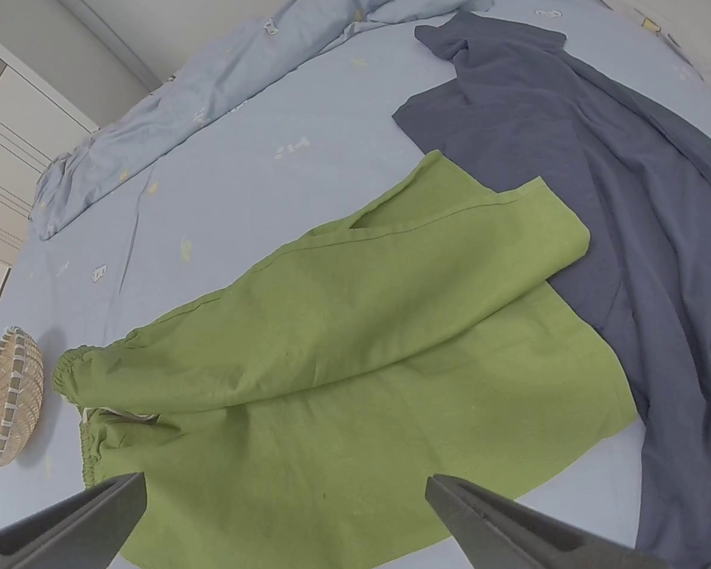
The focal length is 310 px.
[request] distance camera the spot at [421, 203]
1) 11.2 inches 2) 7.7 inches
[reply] 1
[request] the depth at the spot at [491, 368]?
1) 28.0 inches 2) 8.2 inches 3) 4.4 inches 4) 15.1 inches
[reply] 2
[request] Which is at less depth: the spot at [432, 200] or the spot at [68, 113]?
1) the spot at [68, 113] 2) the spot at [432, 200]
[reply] 2
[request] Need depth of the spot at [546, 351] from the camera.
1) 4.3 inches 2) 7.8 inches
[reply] 2
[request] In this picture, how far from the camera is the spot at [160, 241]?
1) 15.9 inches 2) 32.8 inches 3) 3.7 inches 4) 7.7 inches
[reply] 1
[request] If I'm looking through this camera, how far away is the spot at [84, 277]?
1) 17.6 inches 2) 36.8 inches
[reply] 1
